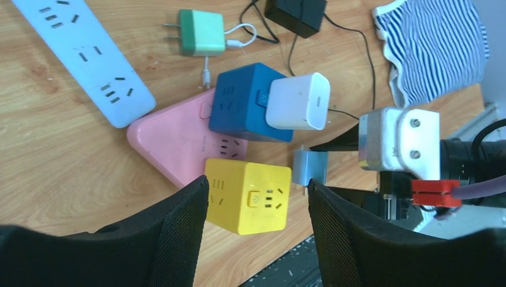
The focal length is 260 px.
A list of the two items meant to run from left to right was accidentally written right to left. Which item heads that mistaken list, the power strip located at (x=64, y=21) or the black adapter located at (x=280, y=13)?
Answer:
the black adapter
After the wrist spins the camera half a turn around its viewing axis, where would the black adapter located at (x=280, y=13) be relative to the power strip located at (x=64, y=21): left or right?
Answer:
left
